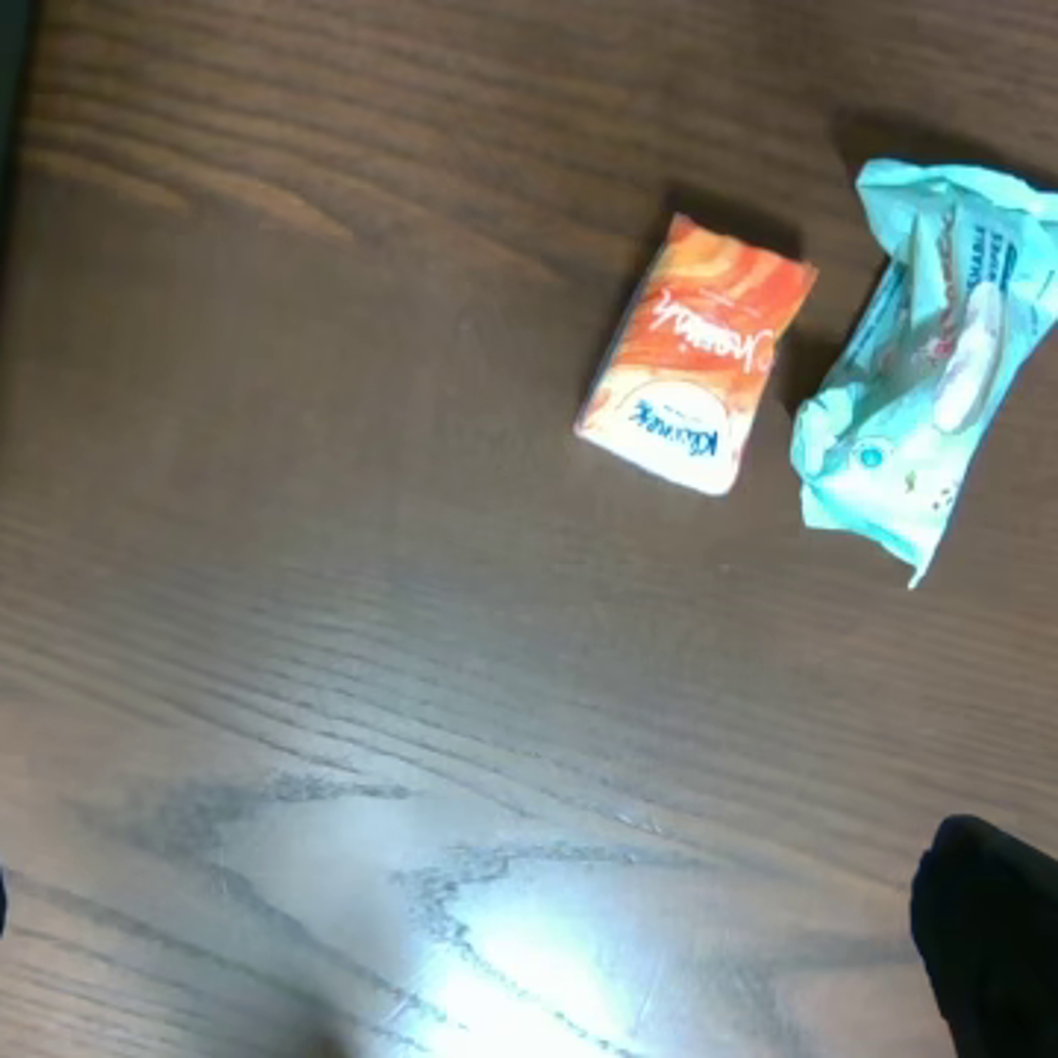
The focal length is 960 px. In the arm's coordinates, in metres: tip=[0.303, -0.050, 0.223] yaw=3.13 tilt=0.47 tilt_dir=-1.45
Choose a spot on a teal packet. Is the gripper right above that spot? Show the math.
Teal packet: at (991, 239)
Going straight down, the gripper lands at: (499, 634)
Offset right in the picture ≈ 0.140 m
Offset up in the picture ≈ 0.118 m
Picture right, in the arm's axes = (cos(yaw), sin(yaw)) = (cos(3.13), sin(3.13)) = (-1.000, 0.012)
Picture up, in the arm's axes = (-sin(yaw), cos(yaw)) = (-0.012, -1.000)
Move = offset right · picture right + offset up · picture up = 0.140 · (-1.000, 0.012) + 0.118 · (-0.012, -1.000) = (-0.141, -0.116) m
Target = tip + move = (0.303, -0.050) + (-0.141, -0.116) = (0.162, -0.166) m
Distance to move = √((-0.141)² + (-0.116)²) = 0.183 m
Lined up (within 0.02 m)? 0.183 ≥ 0.02, so no
